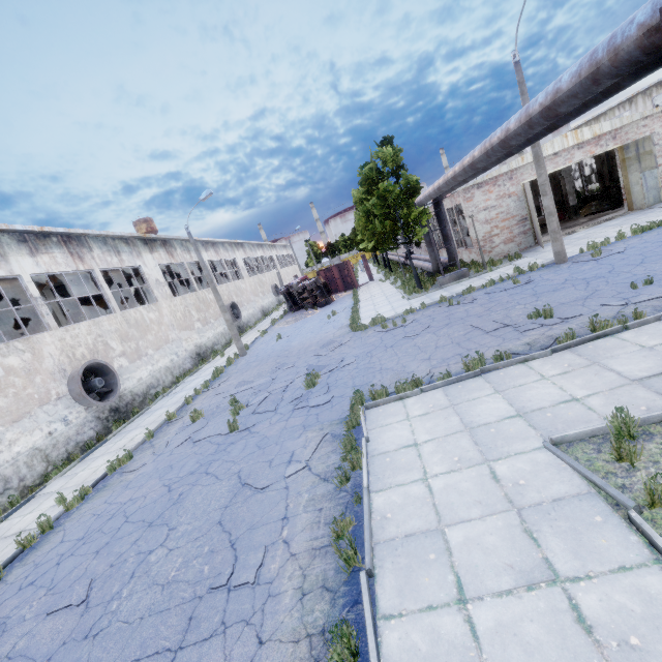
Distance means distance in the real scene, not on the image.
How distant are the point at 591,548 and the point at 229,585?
4.78 m

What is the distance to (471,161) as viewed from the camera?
9758mm

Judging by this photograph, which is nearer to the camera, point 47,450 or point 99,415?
point 47,450

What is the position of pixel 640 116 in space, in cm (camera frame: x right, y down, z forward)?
(1774, -1229, 1895)

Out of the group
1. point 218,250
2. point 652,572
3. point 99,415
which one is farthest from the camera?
point 218,250

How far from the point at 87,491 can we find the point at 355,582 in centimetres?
973

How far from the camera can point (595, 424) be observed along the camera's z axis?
5.30 m

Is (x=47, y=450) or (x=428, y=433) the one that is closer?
(x=428, y=433)

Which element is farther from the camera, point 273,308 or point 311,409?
point 273,308

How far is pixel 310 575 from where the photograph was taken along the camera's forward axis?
460cm

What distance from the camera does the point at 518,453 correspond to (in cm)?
531

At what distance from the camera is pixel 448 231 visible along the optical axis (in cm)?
1911

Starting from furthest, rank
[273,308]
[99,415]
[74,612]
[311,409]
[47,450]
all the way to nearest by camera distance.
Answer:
1. [273,308]
2. [99,415]
3. [47,450]
4. [311,409]
5. [74,612]

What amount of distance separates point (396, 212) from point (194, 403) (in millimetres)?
15778

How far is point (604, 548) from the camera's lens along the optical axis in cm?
359

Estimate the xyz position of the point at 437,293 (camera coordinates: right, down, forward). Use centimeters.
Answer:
(602, -214, 1878)

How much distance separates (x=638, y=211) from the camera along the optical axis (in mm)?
19766

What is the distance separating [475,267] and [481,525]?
18.6m

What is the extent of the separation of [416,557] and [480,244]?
69.1ft

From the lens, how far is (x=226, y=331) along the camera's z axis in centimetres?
3084

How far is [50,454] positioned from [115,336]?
22.5 ft

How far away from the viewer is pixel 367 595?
3902 mm

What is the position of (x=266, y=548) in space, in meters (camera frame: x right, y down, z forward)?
(-1.05, 3.53, 5.36)
